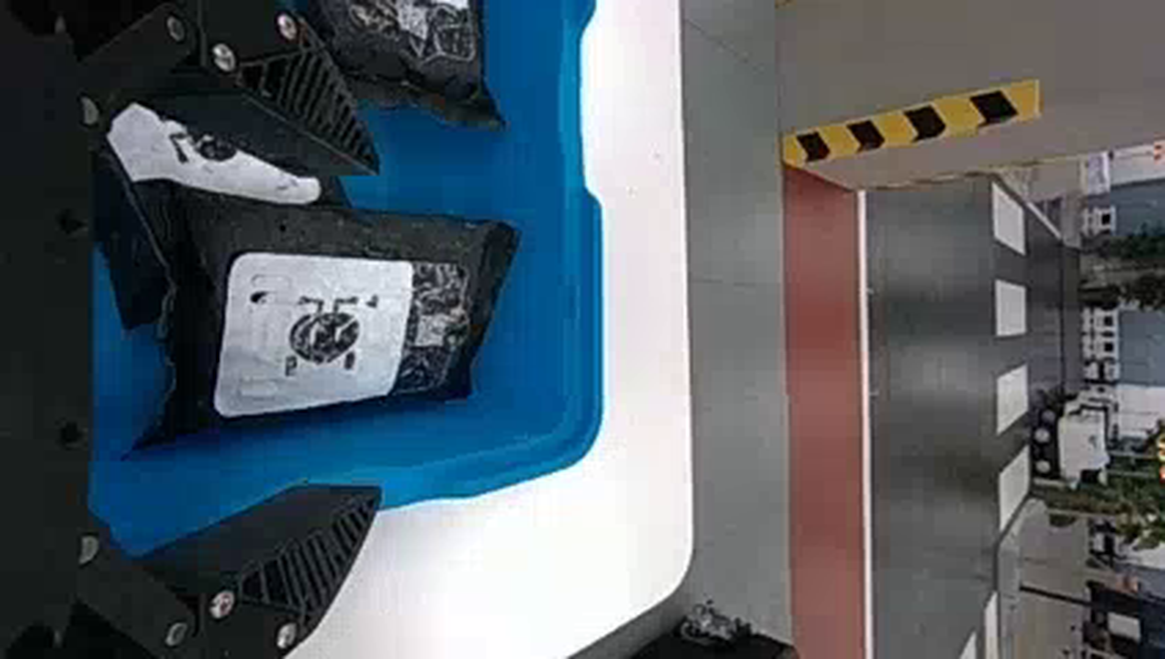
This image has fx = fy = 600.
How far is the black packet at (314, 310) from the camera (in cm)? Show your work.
Real size ≈ 12.3 cm
Edge pixels: (167, 312), (494, 309)
Apparent size = √((494 - 167)² + (312 - 309)²) = 327 px
Distance = focal length · real size / apparent size = 600 · 12.3 / 327 = 22.6 cm
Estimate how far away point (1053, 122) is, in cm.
179.0
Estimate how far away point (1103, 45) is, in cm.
159.7
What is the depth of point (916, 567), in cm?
334.9
